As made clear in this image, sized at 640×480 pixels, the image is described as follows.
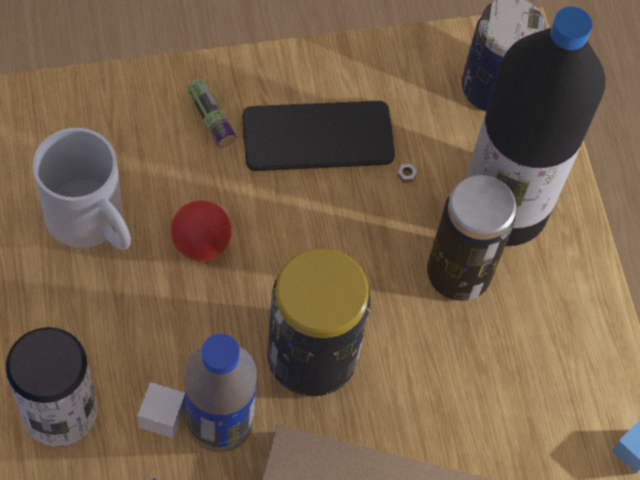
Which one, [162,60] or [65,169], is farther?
[162,60]

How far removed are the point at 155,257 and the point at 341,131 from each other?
0.22 metres

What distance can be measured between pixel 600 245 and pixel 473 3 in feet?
3.81

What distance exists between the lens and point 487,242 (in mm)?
1279

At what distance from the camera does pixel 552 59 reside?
1180 mm

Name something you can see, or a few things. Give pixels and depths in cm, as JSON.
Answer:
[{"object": "nut", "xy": [408, 169], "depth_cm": 144.5}, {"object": "jar", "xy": [471, 237], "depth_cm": 127.4}]

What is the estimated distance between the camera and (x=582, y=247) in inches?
56.07

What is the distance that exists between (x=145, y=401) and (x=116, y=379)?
0.177ft

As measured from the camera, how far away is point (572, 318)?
139.1 centimetres

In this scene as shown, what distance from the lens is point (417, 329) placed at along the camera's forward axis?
4.515 ft

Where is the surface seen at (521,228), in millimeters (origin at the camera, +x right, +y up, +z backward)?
(188, 11, -1387)

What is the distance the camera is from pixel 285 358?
1278 millimetres

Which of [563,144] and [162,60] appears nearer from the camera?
[563,144]

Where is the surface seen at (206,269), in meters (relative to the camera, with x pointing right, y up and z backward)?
(-0.106, -0.028, -1.390)

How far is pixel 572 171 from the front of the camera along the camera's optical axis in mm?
1460

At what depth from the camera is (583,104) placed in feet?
3.96

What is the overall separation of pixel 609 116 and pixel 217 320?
1237 mm
